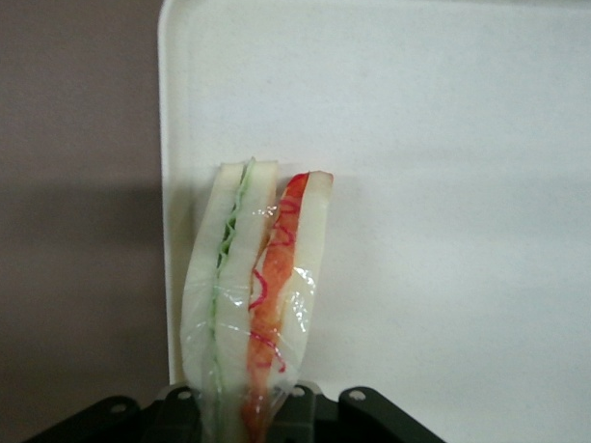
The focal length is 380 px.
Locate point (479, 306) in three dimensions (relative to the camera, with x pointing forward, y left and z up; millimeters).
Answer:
(202, -100, -46)

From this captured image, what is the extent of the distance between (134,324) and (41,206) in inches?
2.99

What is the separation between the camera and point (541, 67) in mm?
182

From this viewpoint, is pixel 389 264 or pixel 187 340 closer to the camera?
pixel 187 340

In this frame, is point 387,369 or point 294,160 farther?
point 387,369

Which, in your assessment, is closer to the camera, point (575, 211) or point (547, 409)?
point (575, 211)

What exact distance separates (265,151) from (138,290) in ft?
0.324

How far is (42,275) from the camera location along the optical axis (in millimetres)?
191

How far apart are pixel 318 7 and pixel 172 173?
0.104 metres

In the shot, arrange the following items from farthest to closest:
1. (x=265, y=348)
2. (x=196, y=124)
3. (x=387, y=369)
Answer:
(x=387, y=369), (x=196, y=124), (x=265, y=348)

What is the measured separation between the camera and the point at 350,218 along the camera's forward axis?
0.191 metres

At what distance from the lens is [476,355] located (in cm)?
20.7

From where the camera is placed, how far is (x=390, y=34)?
17.6 cm

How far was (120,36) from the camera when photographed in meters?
0.173

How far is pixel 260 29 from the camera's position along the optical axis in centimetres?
17.3

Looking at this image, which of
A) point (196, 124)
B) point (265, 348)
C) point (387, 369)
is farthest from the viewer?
point (387, 369)

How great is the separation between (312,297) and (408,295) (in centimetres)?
9.2

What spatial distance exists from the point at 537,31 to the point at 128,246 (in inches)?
8.93

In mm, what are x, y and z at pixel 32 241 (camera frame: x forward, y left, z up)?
(187, 134, -10)

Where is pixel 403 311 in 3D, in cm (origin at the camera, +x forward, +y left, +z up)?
(20.1, -5.8, -4.8)

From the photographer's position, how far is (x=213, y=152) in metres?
0.182

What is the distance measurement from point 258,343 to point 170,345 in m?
0.106

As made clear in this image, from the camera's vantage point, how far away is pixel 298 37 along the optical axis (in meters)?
0.175
